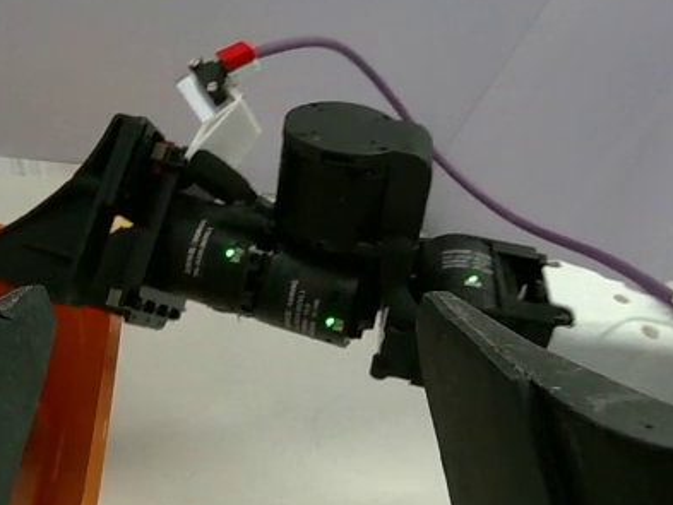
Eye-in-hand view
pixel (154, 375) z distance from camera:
0.648 m
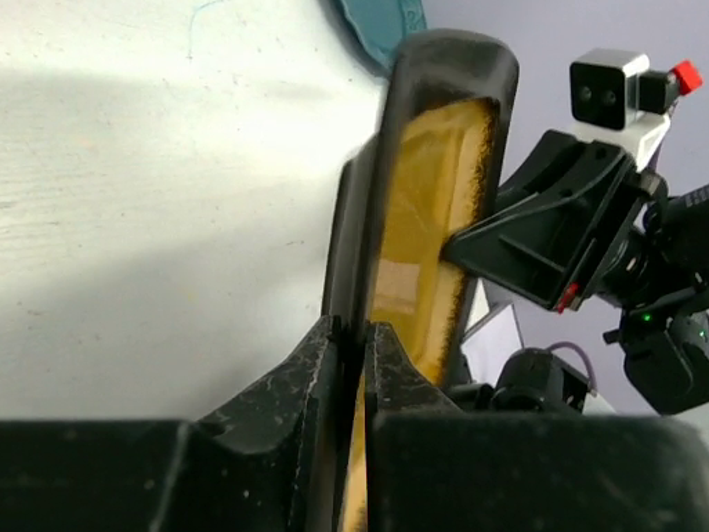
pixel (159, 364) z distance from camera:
0.319 m
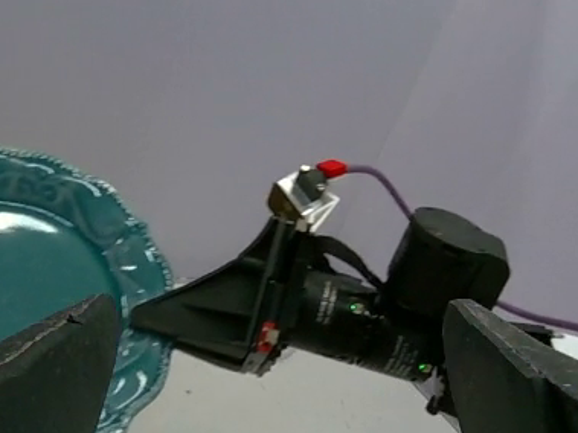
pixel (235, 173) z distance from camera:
0.963 m
